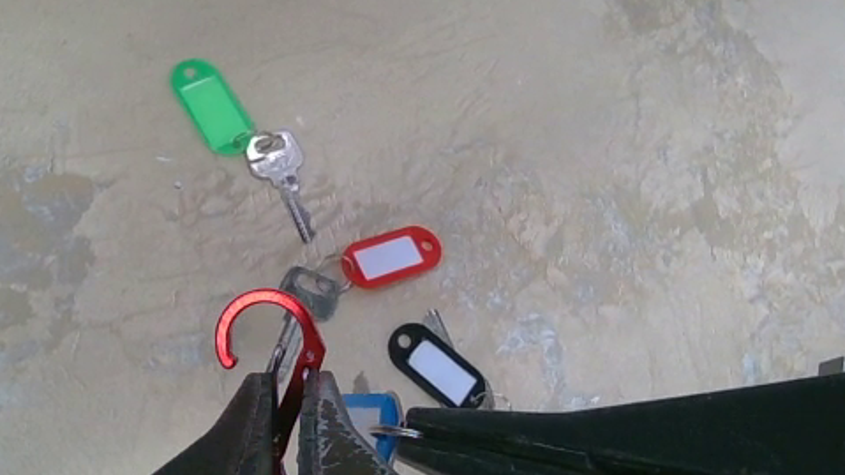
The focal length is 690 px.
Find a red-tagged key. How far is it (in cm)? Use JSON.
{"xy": [378, 262], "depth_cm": 29.9}
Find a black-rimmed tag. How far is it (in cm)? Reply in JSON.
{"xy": [420, 355], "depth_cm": 29.6}
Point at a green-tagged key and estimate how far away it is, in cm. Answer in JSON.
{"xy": [224, 126], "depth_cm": 29.7}
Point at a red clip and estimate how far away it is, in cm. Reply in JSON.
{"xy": [311, 355], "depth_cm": 14.6}
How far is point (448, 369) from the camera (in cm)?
29.7
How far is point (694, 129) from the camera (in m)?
0.38
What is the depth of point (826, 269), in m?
0.38
